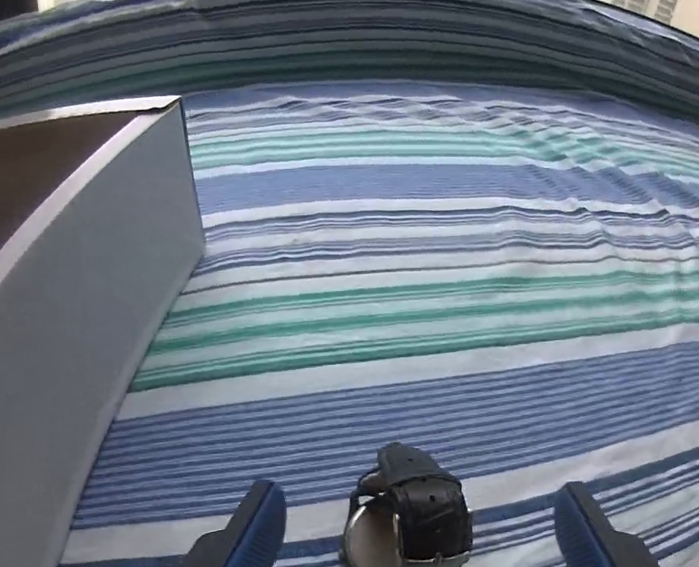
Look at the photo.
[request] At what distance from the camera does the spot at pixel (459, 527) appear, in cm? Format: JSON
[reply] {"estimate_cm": 10.2}
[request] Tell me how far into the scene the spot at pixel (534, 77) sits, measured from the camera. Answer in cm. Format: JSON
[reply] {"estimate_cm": 54.9}
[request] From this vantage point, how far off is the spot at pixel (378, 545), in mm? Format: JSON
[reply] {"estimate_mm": 150}
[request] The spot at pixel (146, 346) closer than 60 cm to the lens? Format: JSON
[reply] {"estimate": true}
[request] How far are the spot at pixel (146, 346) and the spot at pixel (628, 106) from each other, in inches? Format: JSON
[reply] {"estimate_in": 25.8}
